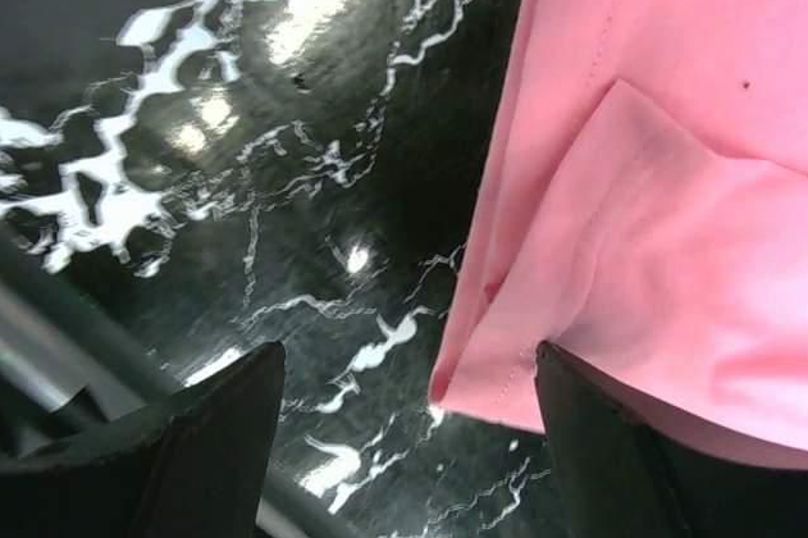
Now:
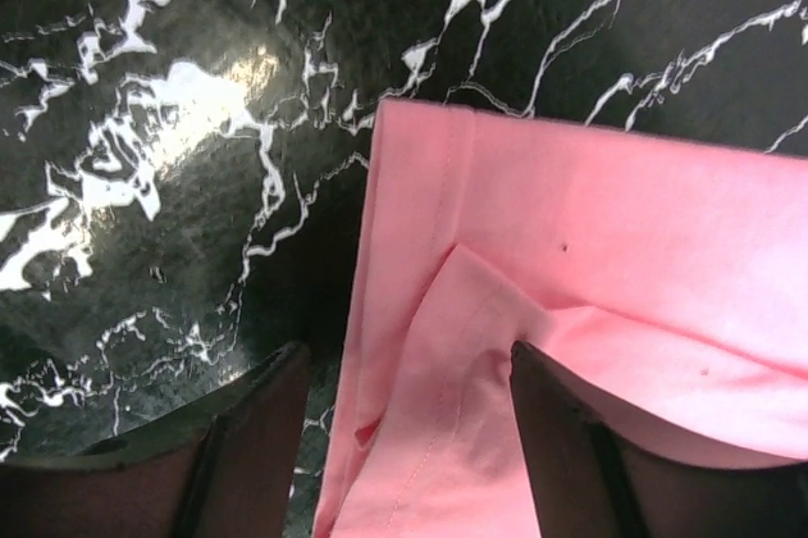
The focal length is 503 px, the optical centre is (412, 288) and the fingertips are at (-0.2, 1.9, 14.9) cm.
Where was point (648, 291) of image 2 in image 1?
out of view
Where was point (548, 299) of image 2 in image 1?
[718, 146]
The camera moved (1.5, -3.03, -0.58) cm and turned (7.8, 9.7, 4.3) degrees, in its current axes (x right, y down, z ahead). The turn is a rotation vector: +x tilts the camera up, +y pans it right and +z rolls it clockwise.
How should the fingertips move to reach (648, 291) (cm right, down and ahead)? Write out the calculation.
Same point in image 1: out of view, so can't triangulate
Depth by eye ≈ 15.4 cm
Right of the camera = (x - centre x) · depth / focal length = (648 - 412) · 15.4 / 503 = 7.2 cm
Down from the camera = (y - centre y) · depth / focal length = (291 - 288) · 15.4 / 503 = 0.1 cm
Offset = (right, down, depth) - fingertips = (7.2, 0.1, 15.4) - (-0.2, 1.9, 14.9) = (7.4, -1.8, 0.5) cm
Between the fingers? no
